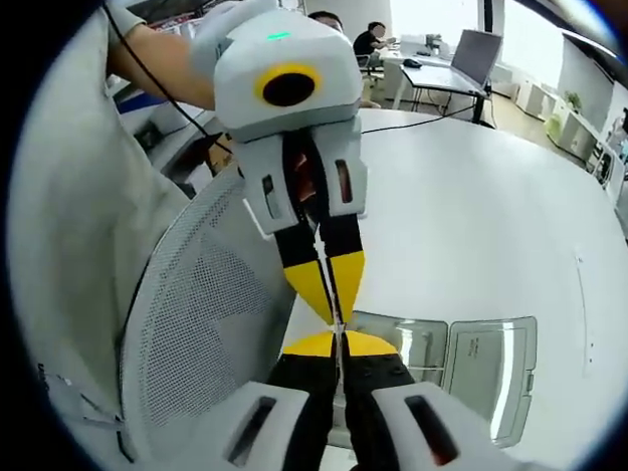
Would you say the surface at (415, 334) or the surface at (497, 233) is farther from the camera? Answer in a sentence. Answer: Given the surface at (415, 334) and the surface at (497, 233), the farther one from the lens is the surface at (497, 233).
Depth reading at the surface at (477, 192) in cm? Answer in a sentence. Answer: The surface at (477, 192) lies at roughly 32.7 cm from the camera.
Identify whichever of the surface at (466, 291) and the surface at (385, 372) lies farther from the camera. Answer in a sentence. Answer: Looking at the surface at (466, 291) and the surface at (385, 372), the one further back is the surface at (466, 291).
